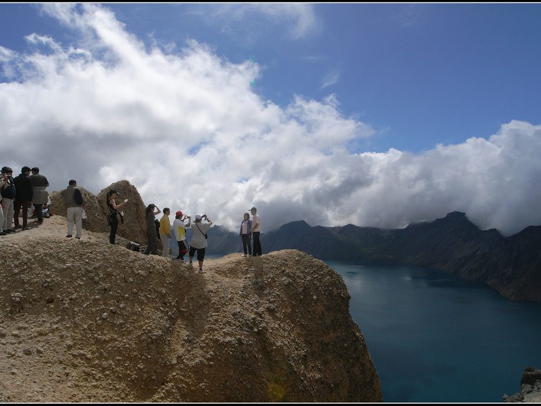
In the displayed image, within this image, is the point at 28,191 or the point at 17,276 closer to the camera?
the point at 17,276

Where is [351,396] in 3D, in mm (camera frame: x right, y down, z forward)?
(4617, 11089, 20441)

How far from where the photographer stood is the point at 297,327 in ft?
66.4

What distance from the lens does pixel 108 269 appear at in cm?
1646

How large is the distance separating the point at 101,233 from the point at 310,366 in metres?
17.1

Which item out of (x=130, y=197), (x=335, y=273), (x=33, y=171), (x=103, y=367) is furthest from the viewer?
(x=130, y=197)

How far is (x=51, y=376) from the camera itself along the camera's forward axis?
1202 centimetres

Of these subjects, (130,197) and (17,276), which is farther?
(130,197)

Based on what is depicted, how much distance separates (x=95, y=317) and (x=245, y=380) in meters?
7.11

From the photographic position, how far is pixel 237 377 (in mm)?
15833

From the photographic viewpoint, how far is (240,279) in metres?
20.2

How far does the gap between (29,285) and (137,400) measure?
6.61 meters

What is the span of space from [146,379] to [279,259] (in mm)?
10887

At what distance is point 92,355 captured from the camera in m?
13.4

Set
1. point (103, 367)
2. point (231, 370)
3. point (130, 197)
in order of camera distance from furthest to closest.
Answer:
point (130, 197)
point (231, 370)
point (103, 367)

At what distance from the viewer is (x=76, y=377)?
1249 centimetres

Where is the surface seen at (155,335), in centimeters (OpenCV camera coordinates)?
(-496, 575, 1520)

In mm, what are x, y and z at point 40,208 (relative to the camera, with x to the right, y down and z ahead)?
(-13597, 330, 20676)

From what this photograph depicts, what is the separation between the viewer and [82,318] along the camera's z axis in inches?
566

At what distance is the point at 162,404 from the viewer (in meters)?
13.3

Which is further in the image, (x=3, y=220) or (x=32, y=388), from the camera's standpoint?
(x=3, y=220)

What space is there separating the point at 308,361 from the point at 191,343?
6845 millimetres

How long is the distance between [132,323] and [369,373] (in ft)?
49.1
